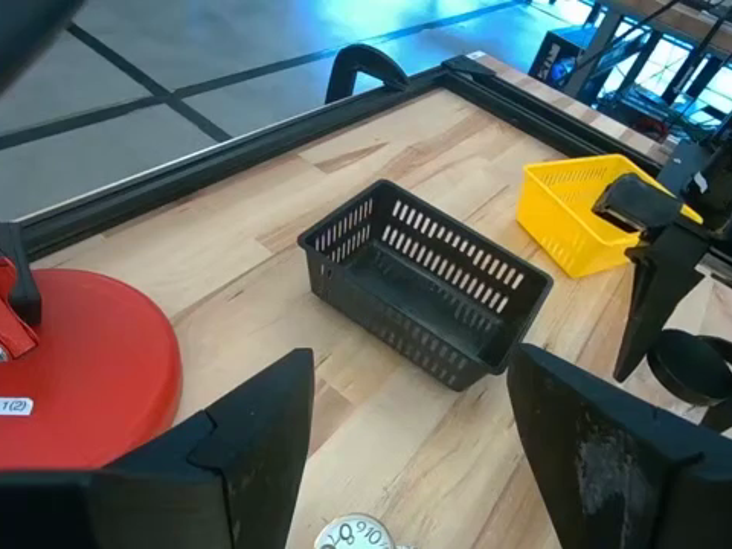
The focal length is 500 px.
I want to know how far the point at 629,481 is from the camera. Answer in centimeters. 6.4
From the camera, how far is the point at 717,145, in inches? 21.4
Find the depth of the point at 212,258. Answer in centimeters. 37.1
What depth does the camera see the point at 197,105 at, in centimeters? 209.7
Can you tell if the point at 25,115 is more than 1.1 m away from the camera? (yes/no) Yes.
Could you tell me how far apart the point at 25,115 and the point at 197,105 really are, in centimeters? 62.0
